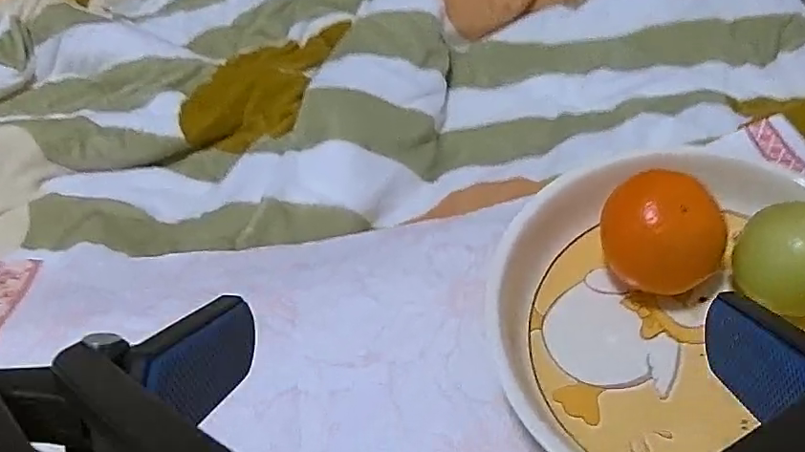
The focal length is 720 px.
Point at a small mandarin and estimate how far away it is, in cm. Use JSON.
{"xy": [661, 222], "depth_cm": 30.5}
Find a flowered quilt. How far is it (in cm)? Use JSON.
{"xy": [204, 62], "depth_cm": 76.3}
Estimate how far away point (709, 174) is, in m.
0.359
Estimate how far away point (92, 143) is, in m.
0.660
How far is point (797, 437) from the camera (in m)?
0.073
